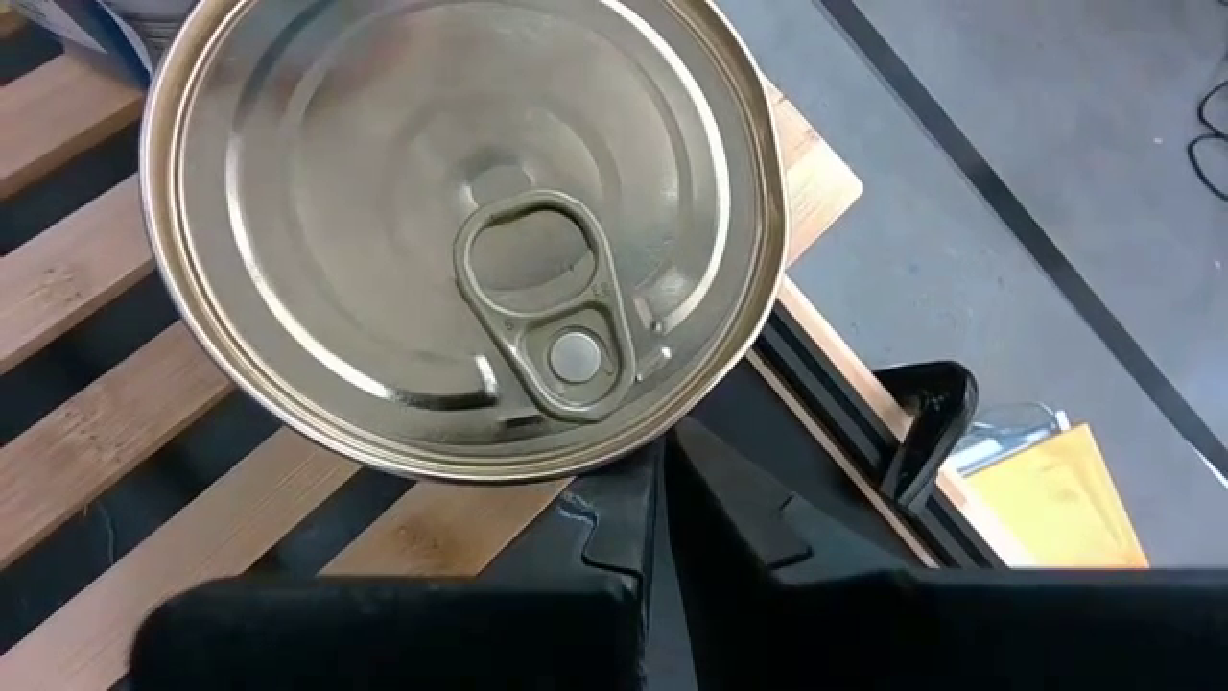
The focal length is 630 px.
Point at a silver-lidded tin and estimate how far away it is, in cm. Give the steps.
Pixel: (463, 185)
Edges: (150, 240), (785, 240)
Apparent size = 785 - 150 = 635 px
Physical size: about 9.1 cm
Depth = focal length * physical size / apparent size = 630 * 9.1 / 635 = 9.0 cm
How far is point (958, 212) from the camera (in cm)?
144.6
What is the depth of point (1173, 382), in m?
1.490
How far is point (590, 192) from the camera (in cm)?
10.0
